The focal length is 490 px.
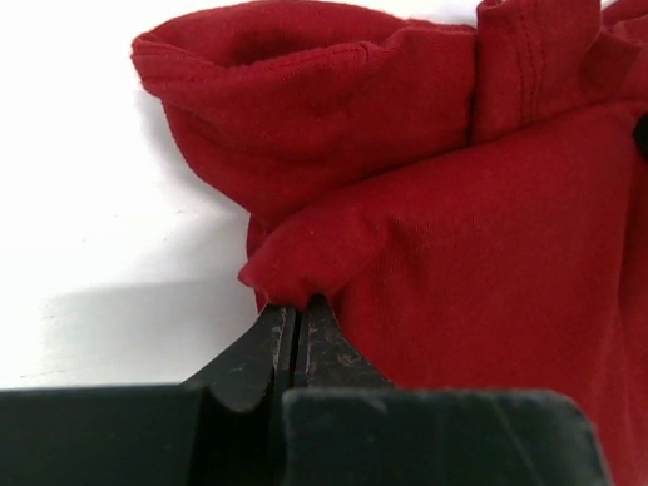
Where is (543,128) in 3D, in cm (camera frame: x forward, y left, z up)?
(17.6, -7.9, 4.1)

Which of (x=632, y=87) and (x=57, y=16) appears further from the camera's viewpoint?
(x=632, y=87)

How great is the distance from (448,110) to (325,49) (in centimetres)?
4.8

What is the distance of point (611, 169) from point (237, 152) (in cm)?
13.9

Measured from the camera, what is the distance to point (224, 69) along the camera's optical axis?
13.3 centimetres

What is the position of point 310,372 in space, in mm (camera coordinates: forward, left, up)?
(86, 2, -23)

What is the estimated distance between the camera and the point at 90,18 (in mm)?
136

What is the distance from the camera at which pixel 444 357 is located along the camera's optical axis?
0.166m

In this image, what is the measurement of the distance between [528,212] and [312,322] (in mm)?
94

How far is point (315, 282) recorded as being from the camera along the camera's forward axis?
0.428ft

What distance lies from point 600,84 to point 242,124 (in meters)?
0.138

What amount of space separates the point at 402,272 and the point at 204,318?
6.7 cm

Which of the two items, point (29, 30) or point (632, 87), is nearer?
point (29, 30)

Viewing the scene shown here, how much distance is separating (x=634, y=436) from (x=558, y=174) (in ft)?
0.380

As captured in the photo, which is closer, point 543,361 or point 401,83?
point 401,83

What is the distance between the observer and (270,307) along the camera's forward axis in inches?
5.02

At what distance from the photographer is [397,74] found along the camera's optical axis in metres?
0.150

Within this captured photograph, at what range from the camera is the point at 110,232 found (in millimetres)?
148

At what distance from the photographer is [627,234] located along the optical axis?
192mm

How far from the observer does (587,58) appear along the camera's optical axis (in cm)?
17.6

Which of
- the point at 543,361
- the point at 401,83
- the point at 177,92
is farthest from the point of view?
the point at 543,361

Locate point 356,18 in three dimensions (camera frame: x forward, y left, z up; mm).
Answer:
(152, -10, 70)

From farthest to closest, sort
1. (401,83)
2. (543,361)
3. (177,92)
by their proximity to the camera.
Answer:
(543,361) > (401,83) > (177,92)
